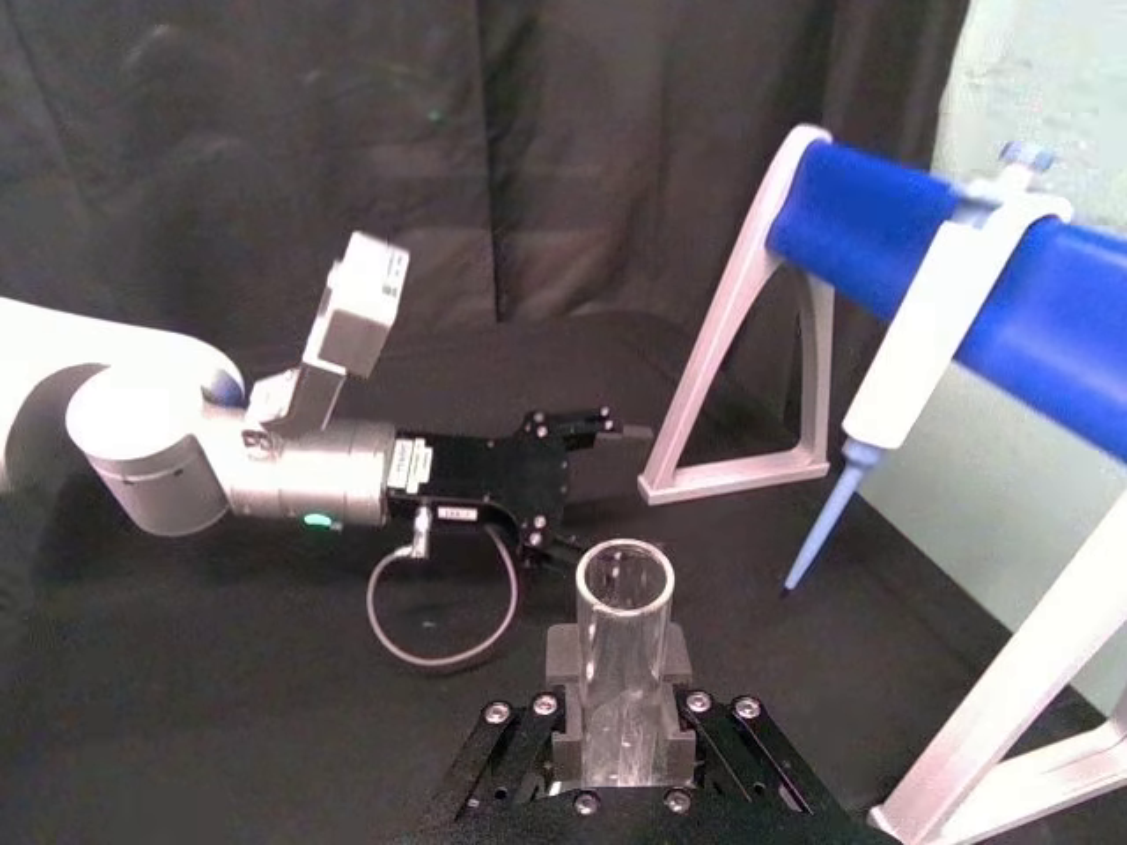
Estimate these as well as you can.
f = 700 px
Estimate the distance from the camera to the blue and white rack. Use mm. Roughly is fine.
Around 289 mm.
